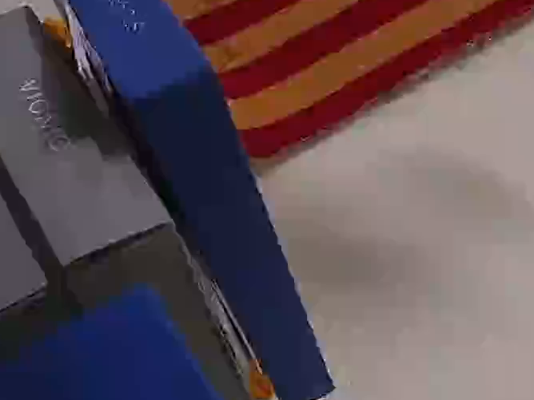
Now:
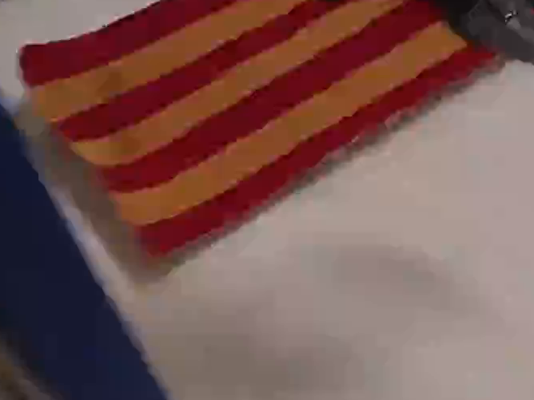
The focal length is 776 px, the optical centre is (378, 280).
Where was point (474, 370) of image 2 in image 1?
[531, 276]
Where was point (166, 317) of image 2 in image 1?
hidden
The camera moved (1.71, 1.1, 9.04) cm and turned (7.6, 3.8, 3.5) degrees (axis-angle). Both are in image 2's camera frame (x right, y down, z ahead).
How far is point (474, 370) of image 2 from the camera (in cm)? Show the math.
Same point in image 1: (531, 276)
Lens distortion: small
Corrected for the turn = (531, 276) rotated by (-7.6, -3.8, -3.5) degrees = (482, 371)
Disparity in x = 482 - 474 = 8 px, too small to triangulate
Depth ~ 56.7 cm
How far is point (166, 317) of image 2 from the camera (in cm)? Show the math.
Same point in image 1: hidden, so can't triangulate
Depth ~ 62.5 cm
